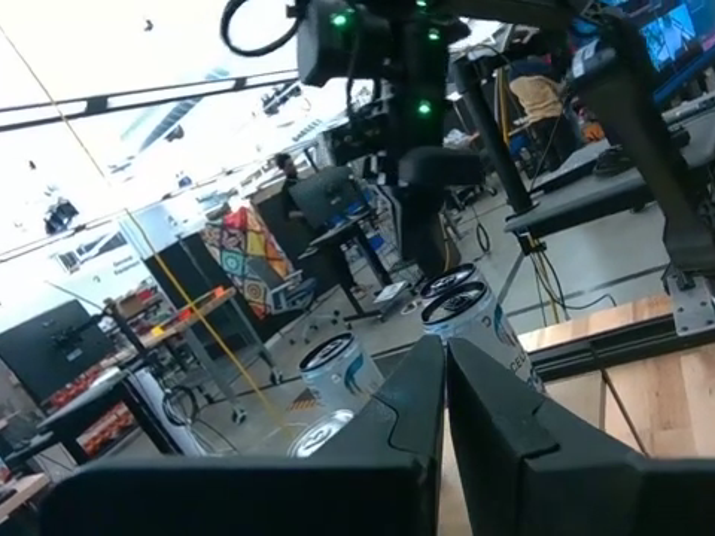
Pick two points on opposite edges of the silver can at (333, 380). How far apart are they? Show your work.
Actual size ~ 5.2 cm
Endpoints: (314, 396), (366, 356)
Size in pixels = sqrt((366 - 314)**2 + (396 - 356)**2) = 66 px
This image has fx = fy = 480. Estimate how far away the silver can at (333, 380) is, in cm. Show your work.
Depth = focal length * actual size / size in pixels = 480 * 5.2 / 66 = 37.8 cm
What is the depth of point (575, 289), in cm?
308.2
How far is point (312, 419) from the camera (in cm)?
325.5
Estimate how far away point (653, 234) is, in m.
3.21
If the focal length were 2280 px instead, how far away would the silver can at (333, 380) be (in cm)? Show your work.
Depth = focal length * actual size / size in pixels = 2280 * 5.2 / 66 = 179.6 cm
